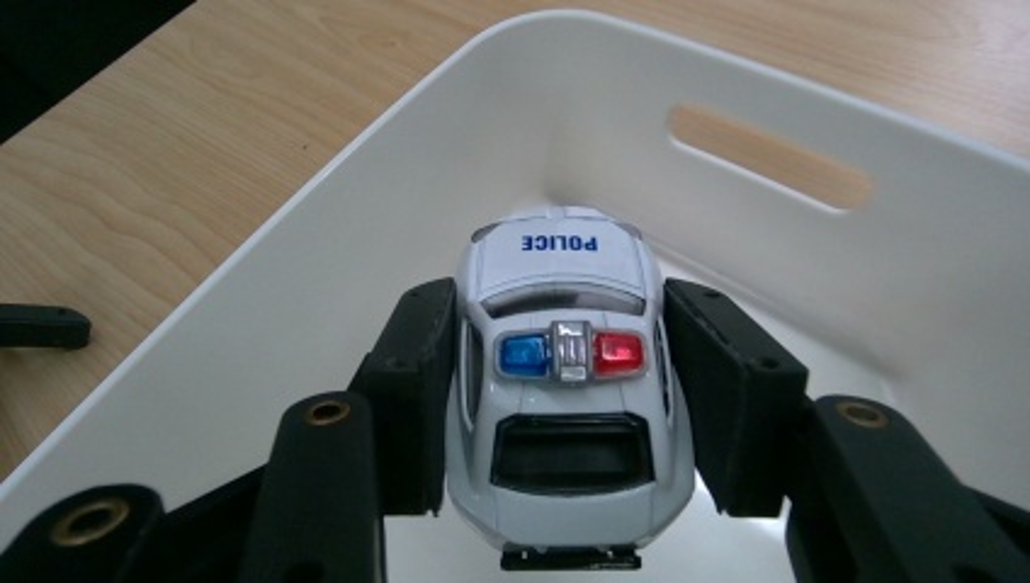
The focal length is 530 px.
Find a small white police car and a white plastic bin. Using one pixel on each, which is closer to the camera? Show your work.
Small white police car: pixel (569, 448), depth: about 8.3 cm
White plastic bin: pixel (885, 285), depth: about 18.4 cm
Depths: 8.3 < 18.4
Closer to the camera: small white police car
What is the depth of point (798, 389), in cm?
7.0
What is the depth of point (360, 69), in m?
0.322
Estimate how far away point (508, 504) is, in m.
0.081
